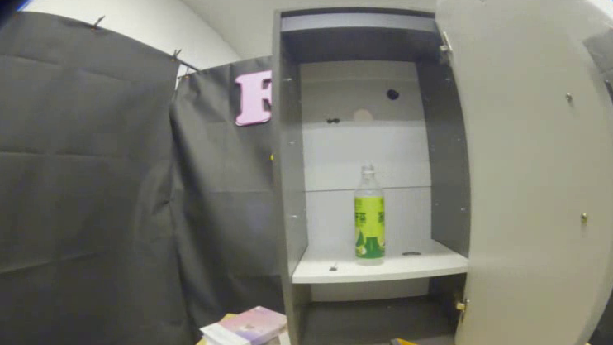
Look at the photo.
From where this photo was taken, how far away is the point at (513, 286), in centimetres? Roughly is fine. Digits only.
27
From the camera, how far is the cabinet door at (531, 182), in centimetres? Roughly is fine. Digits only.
27
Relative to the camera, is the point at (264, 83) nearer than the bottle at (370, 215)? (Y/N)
N.
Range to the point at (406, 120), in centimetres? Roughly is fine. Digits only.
74
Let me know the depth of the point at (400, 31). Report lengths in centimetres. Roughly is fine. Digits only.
53
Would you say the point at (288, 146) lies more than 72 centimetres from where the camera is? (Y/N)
N.
